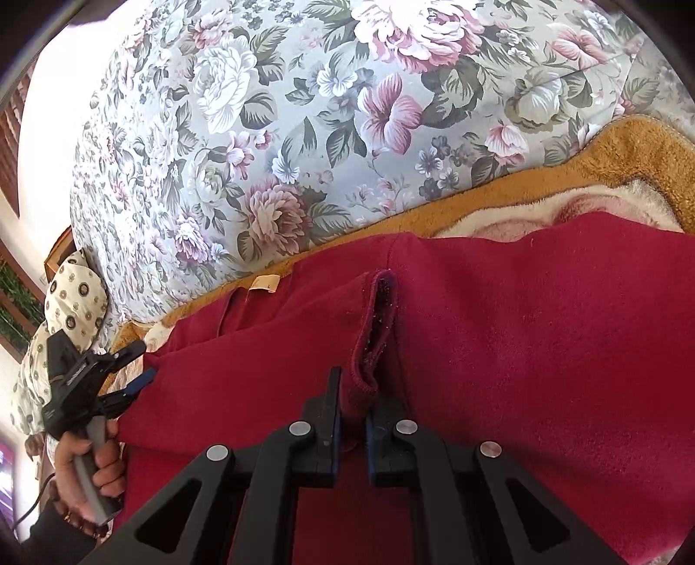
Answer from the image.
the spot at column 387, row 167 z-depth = 8 in.
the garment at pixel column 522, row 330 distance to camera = 3 in.
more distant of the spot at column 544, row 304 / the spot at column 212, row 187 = The spot at column 212, row 187.
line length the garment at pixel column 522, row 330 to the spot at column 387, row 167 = 7 in.
